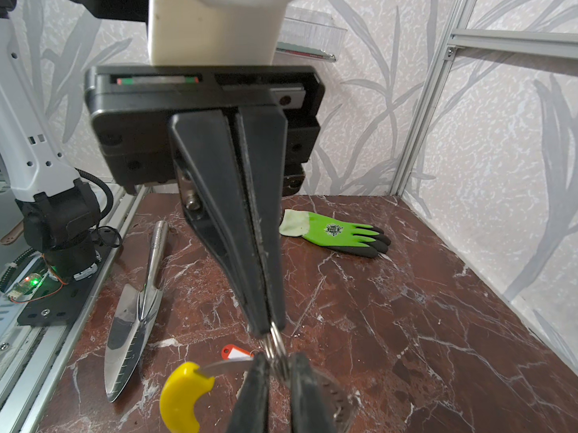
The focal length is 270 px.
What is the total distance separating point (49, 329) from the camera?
1.169 feet

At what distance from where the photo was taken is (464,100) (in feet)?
2.111

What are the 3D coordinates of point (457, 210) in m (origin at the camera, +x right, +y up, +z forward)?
(0.402, 0.013, 0.667)

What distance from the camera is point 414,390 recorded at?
1.209 ft

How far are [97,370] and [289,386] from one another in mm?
368

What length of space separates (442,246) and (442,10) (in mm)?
518

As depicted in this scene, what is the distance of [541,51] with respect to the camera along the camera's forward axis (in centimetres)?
46.8

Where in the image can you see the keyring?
[273, 344]

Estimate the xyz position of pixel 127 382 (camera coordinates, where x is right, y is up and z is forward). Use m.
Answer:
(-0.197, -0.189, 0.322)

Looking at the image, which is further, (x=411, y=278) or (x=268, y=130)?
(x=411, y=278)

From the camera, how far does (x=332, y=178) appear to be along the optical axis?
81.1 centimetres

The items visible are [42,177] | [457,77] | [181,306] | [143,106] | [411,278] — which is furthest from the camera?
[457,77]

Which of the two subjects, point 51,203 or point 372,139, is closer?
point 51,203

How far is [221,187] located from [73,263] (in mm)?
438

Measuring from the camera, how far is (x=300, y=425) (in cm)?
6.5

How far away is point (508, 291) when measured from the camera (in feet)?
1.817

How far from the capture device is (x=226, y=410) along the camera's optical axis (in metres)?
0.315

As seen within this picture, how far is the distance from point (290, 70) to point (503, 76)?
64.2 cm
